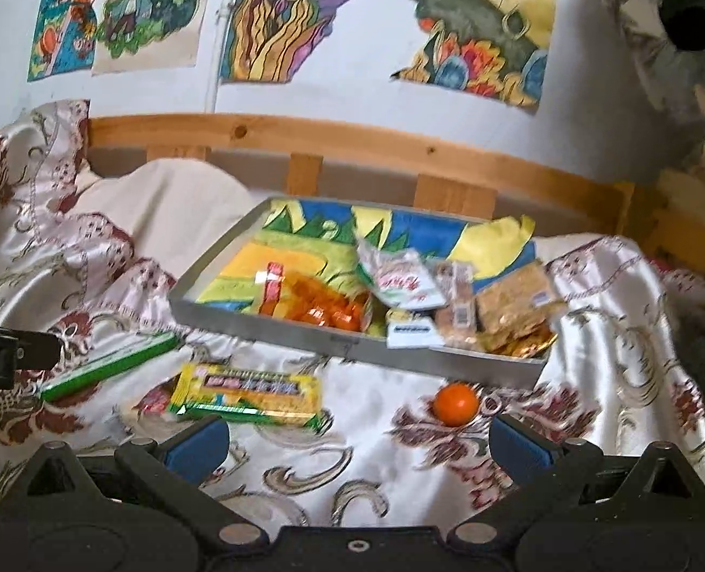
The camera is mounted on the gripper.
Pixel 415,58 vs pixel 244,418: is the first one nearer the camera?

no

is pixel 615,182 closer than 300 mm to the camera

no

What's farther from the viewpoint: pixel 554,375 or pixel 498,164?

pixel 498,164

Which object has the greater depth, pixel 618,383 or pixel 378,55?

pixel 378,55

